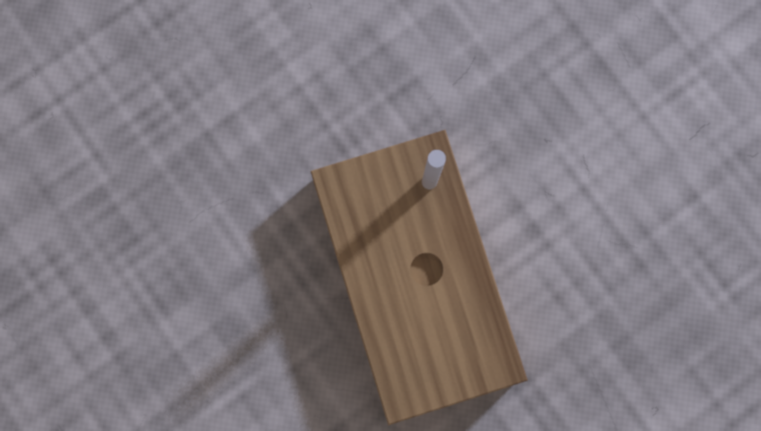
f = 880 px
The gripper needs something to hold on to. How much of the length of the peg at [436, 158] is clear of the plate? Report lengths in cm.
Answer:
3.9 cm
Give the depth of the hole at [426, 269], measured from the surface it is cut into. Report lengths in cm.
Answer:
0.3 cm
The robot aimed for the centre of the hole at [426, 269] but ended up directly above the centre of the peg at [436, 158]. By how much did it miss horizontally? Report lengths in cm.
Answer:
2.8 cm
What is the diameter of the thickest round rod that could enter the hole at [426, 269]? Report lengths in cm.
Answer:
1.1 cm
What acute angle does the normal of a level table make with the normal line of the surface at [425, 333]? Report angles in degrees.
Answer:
0°
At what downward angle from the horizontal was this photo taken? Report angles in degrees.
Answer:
83°
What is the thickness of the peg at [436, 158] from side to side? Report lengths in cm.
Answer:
0.5 cm
